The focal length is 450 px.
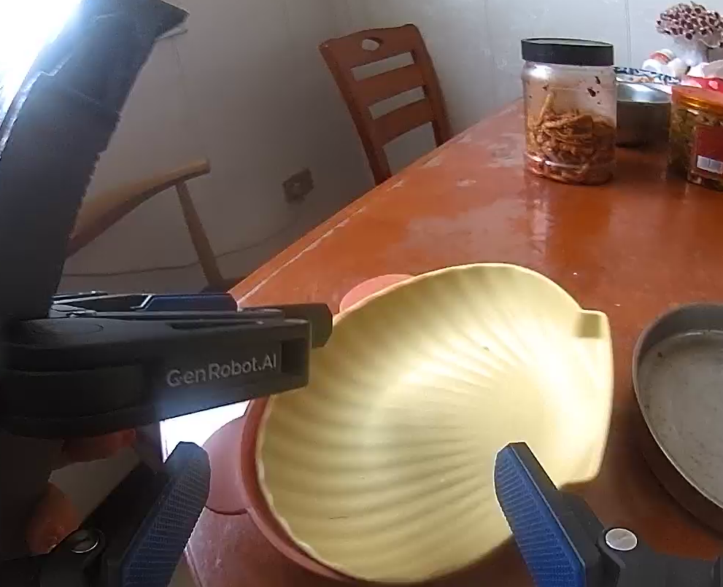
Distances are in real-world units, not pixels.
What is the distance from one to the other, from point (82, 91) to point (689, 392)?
0.865 ft

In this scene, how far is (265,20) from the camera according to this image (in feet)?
3.42

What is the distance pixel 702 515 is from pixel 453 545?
102 millimetres

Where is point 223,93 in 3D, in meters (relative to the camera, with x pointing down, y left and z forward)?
(-0.504, 0.339, 1.011)

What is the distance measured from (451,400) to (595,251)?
0.19m

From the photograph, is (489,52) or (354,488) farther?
(489,52)

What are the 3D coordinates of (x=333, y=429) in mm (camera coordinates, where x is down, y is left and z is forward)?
(59, 12, 191)

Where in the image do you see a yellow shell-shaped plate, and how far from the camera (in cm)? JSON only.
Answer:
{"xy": [422, 413], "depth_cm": 19.4}

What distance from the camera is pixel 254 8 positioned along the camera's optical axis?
100.4 cm

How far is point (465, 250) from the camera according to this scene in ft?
1.07

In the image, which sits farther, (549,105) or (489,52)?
(489,52)

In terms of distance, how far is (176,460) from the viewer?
9.8cm

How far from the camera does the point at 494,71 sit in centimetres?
116.2

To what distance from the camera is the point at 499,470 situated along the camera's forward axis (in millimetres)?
109

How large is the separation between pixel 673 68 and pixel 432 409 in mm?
906

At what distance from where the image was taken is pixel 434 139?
137.2cm

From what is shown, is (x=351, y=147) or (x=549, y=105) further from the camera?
(x=351, y=147)

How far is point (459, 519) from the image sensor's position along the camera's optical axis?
139 mm
